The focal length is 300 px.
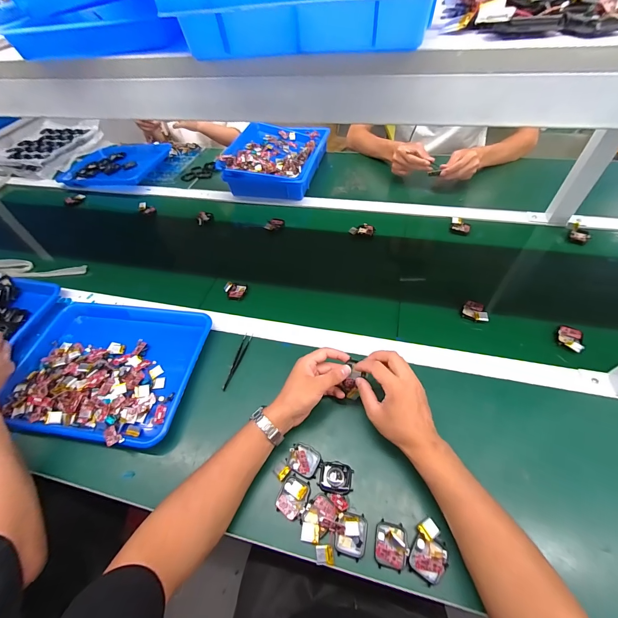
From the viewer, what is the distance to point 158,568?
1.090ft

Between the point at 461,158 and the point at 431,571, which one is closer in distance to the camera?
the point at 431,571

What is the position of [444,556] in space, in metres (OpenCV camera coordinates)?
(0.158, 0.288, 0.353)

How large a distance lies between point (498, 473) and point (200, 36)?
1.939 ft

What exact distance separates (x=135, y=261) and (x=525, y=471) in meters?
1.10

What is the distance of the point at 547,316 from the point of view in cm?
85.1

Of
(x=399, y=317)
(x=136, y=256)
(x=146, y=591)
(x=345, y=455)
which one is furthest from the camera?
(x=136, y=256)

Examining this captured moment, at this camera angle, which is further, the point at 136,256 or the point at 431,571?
the point at 136,256

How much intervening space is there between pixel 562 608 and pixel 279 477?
314 mm

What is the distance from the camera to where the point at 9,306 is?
654mm

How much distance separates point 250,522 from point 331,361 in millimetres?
240

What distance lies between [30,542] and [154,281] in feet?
2.14

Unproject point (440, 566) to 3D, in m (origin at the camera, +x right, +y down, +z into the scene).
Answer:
(0.153, 0.298, 0.351)

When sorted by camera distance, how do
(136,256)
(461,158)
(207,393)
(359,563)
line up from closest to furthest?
(359,563) → (207,393) → (461,158) → (136,256)

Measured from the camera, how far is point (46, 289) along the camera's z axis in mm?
647

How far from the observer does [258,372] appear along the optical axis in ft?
1.79

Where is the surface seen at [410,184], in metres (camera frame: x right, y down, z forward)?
(0.302, -0.369, 0.901)

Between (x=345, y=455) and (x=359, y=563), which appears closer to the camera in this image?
(x=359, y=563)

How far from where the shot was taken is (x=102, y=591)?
310 millimetres

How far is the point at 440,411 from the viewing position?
48.2 centimetres

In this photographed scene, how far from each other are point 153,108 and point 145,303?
47.9cm

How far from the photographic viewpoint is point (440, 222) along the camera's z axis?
737mm

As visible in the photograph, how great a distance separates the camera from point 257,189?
2.757ft
